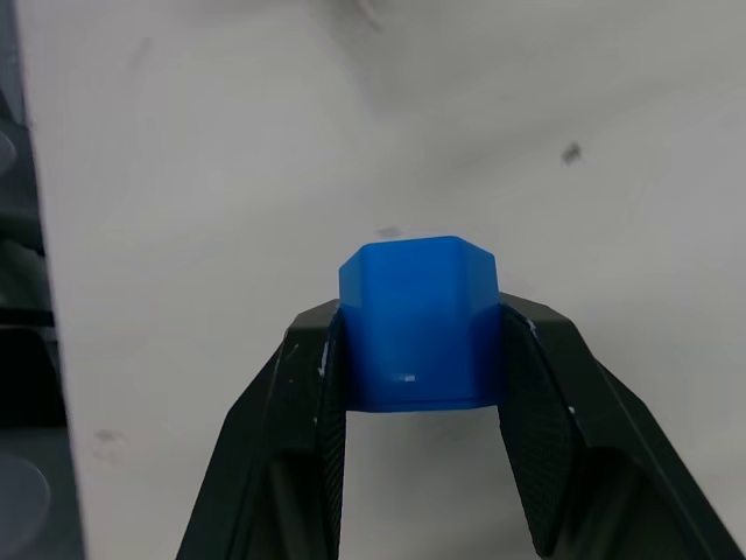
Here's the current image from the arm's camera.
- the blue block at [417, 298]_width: 2.8 centimetres
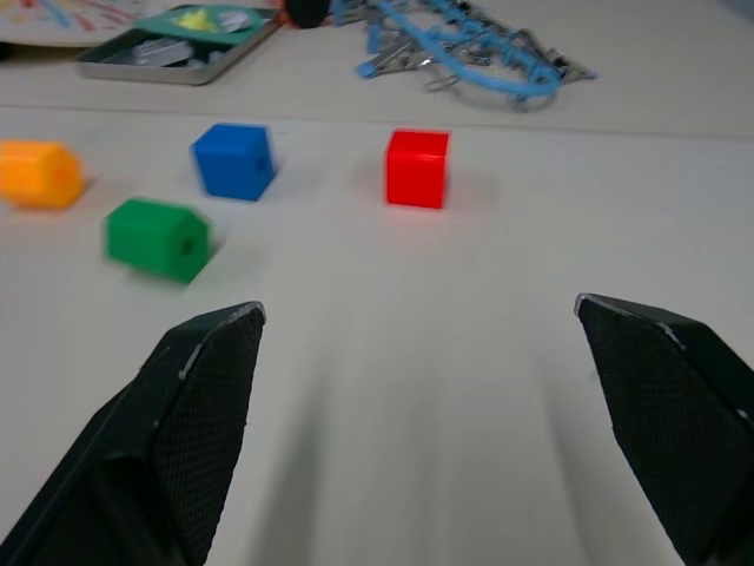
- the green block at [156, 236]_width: 2.7 centimetres
